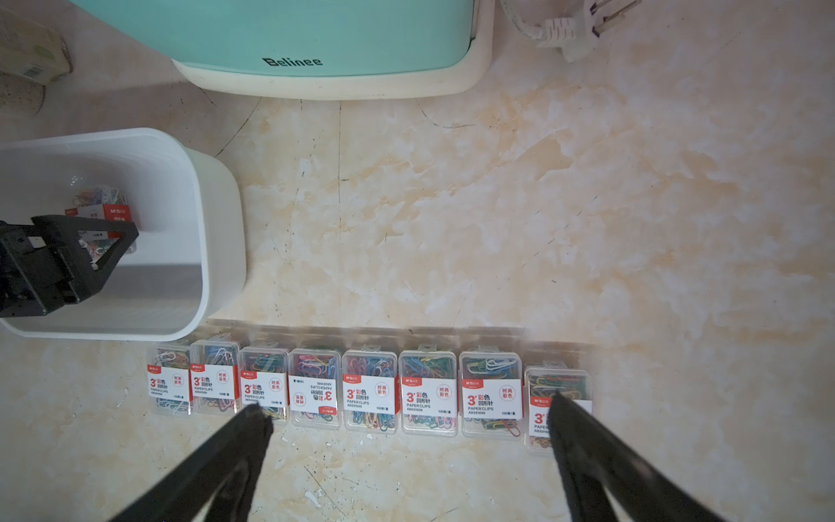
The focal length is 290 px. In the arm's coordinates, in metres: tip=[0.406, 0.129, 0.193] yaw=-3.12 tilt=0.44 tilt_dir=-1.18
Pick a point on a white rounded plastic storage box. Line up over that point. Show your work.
White rounded plastic storage box: at (172, 283)
Spot straight below the gripper: (441, 300)
Error right in the picture: about -0.290 m
Error up in the picture: about 0.005 m
Picture right, in the arm's axes = (cos(yaw), sin(yaw)) = (cos(-3.12), sin(-3.12)) = (-1.000, -0.022)
Picture up, in the arm's axes = (-sin(yaw), cos(yaw)) = (0.022, -1.000)
Move = error right * picture right + error up * picture up = -0.290 * (-1.000, -0.022) + 0.005 * (0.022, -1.000) = (0.290, 0.001) m
New position = tip + move = (0.406, 0.129) + (0.290, 0.001) = (0.696, 0.130) m
Length of the move = sqrt(0.290^2 + 0.001^2) = 0.290 m
Lined up already (within 0.02 m)? 0.290 >= 0.02, so no
